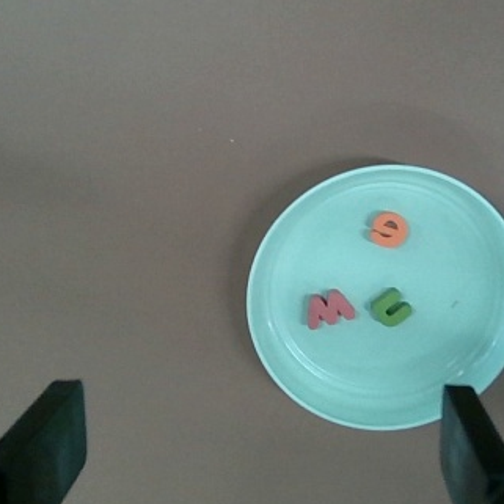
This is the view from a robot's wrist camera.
the plate at (369, 374) offset left or right of the gripper: Right by 6.0 centimetres.
the plate at (369, 374) offset from the gripper tips along pointing direction: 28.5 centimetres.
